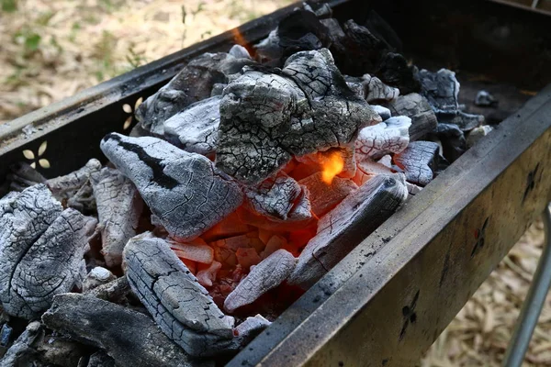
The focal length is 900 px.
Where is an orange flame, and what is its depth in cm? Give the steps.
Pixel: (331, 167)
Endpoints: (324, 182), (338, 152)
Span in pixels = sqrt((338 - 324)^2 + (182 - 152)^2) = 33 px
True span: about 2.3 cm
Distance = focal length * true span / span in pixels = 900 * 2.3 / 33 = 62.7 cm
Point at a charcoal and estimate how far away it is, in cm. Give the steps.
Pixel: (287, 116)
Endpoints: (218, 148), (348, 89)
Span in pixels = sqrt((348 - 218)^2 + (148 - 89)^2) = 143 px
True span: about 9.5 cm
Distance = focal length * true span / span in pixels = 900 * 9.5 / 143 = 59.8 cm
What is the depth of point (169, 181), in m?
0.622
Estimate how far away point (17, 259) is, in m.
0.618
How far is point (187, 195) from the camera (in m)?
0.612
